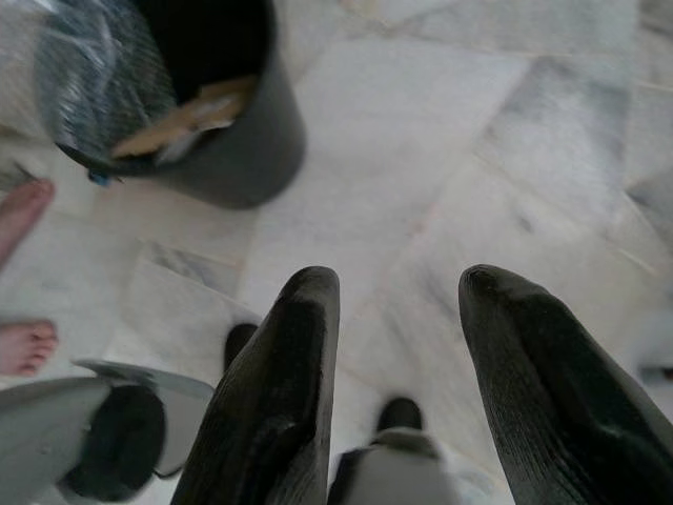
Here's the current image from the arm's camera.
The spot at (34,433) has a depth from the camera of 30 cm.
The vector from the spot at (584,40) to the spot at (596,362) has a length of 83 cm.
The distance from the camera to the spot at (596,362) is 6 cm.
The real-world distance between the spot at (34,433) and the spot at (123,157) is approximately 35 cm.
A straight line from the spot at (344,97) to the spot at (471,341) would be 72 cm long.
Along the camera's viewing axis, the spot at (123,157) is 55 cm out.
